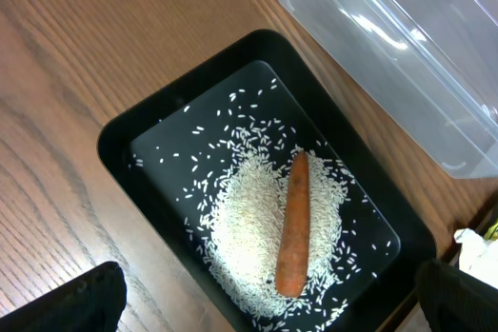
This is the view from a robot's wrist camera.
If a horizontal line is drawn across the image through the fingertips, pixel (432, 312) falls below it.
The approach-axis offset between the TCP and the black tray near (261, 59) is 9.9 in.
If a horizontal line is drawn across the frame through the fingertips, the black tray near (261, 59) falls above it.
